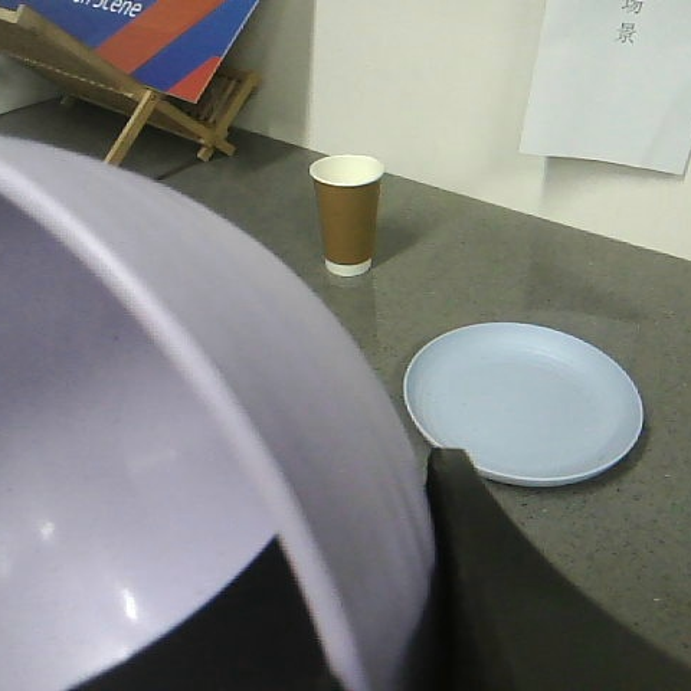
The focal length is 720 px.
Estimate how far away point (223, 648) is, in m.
0.064
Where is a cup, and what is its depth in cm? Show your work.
Pixel: (347, 180)
Opposite edges: (346, 154), (346, 275)
Size in the image = 275 − 154 = 121 px
Real size ≈ 14.7 cm
Depth = focal length × real size / size in the image = 720 × 14.7 / 121 = 87.5 cm
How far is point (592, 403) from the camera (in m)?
0.683
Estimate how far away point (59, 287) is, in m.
0.132
